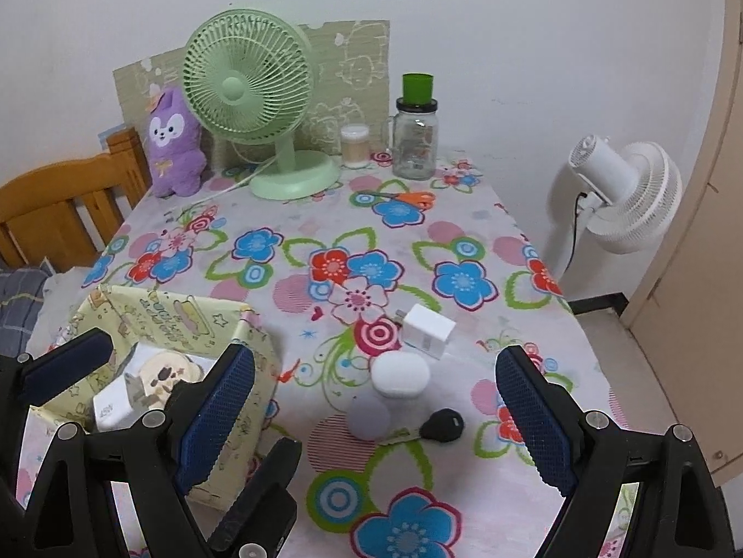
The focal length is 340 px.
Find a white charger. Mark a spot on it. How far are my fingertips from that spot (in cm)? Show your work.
Where the fingertips would meet: at (376, 350), depth: about 12.9 cm
White charger: at (427, 331), depth: about 30.5 cm
Ahead = object depth - fingertip depth = 30.5 - 12.9 = 17.6 cm
Right of the fingertips: about 4.8 cm
Down from the fingertips: about 3.2 cm
Distance = sqrt(ahead^2 + right^2 + down^2) = sqrt(17.6^2 + 4.8^2 + 3.2^2) = 18.5 cm
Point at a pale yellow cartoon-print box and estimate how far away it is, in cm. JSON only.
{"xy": [168, 316], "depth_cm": 27.0}
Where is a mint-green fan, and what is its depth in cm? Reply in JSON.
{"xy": [247, 87], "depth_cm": 38.9}
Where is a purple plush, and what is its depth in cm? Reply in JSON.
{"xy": [174, 151], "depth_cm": 54.0}
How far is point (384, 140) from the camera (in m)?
0.691
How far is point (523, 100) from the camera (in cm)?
64.4
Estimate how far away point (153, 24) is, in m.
0.445
